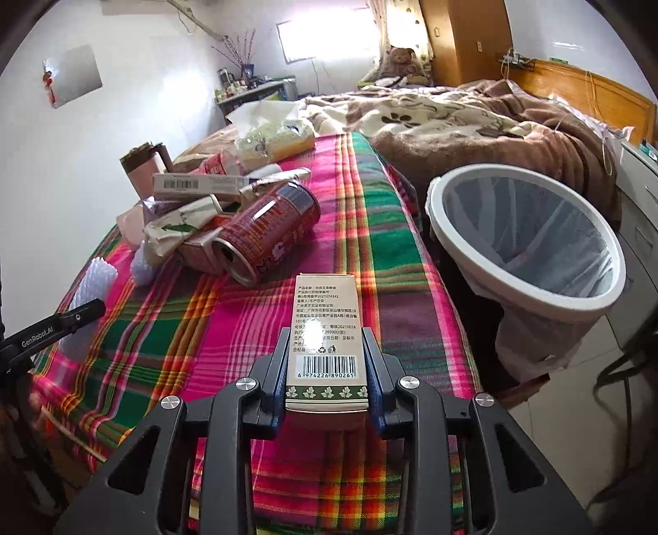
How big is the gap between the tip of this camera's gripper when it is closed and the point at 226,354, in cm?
7.0

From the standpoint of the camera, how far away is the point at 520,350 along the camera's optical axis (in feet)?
0.522

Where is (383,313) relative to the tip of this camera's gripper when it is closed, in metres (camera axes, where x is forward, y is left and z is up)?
(0.025, -0.037, 0.011)

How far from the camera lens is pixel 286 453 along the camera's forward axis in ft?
0.338

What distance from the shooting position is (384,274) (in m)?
0.178

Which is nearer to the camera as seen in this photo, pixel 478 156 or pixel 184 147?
pixel 478 156

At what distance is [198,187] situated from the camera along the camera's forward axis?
22.3 centimetres

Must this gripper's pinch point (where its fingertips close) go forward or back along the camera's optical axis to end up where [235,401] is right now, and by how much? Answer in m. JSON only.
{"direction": "back", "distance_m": 0.060}

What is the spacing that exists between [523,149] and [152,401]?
0.824 meters

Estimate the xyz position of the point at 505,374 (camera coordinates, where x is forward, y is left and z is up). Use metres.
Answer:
(0.176, -0.169, -0.094)

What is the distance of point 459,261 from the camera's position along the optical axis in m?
0.178

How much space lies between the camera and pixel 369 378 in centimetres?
8.7

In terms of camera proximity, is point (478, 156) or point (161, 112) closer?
point (478, 156)

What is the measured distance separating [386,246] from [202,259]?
0.159m

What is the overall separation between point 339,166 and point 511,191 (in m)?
0.250

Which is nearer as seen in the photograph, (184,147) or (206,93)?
(184,147)

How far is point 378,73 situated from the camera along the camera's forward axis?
186.6 cm

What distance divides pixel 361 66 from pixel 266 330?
284.7 cm

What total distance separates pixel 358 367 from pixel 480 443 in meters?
0.053

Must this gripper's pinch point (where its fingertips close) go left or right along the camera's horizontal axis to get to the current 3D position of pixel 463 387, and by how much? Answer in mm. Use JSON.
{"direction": "right", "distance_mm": 73}

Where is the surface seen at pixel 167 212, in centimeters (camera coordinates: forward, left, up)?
(22.4, 16.2, 6.3)

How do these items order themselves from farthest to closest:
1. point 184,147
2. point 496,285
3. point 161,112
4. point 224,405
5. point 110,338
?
point 184,147 → point 161,112 → point 110,338 → point 496,285 → point 224,405

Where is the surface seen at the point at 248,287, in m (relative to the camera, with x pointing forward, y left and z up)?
(0.196, 0.059, -0.012)

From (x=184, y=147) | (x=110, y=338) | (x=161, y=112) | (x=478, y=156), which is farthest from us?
(x=184, y=147)

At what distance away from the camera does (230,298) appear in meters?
0.191

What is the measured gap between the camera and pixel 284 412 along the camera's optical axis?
3.13 inches

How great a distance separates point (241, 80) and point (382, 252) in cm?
289.2
